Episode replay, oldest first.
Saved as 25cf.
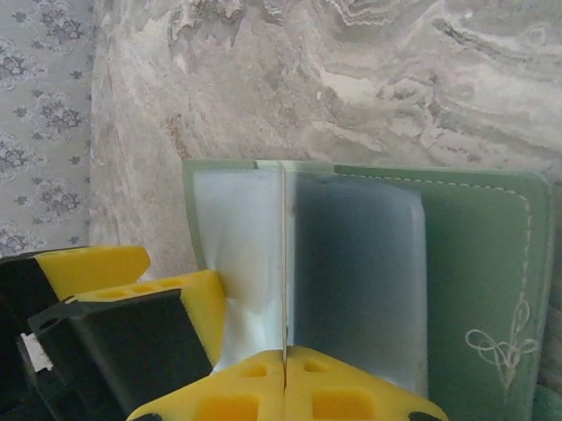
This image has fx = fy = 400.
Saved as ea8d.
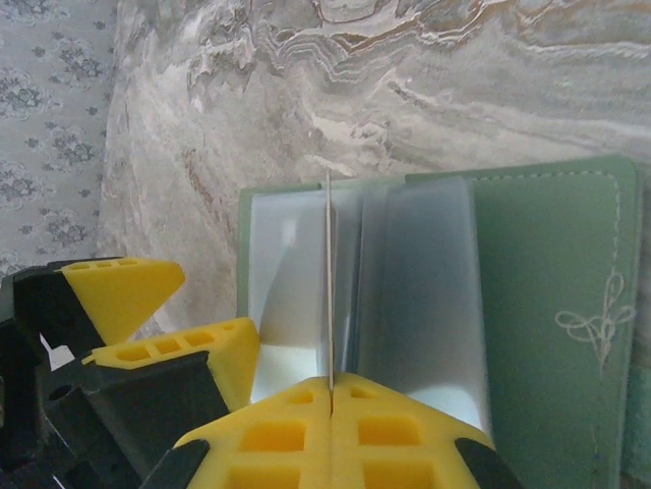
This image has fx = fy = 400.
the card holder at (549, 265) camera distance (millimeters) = 92
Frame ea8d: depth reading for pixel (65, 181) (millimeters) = 537
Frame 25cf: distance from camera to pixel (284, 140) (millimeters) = 151
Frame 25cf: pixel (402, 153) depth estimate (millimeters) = 106
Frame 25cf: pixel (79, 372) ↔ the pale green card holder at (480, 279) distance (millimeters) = 122
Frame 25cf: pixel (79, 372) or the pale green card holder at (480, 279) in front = pale green card holder at (480, 279)
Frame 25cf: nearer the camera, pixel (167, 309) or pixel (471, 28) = pixel (471, 28)
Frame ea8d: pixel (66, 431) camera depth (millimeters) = 112
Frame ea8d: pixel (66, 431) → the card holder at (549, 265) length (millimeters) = 137
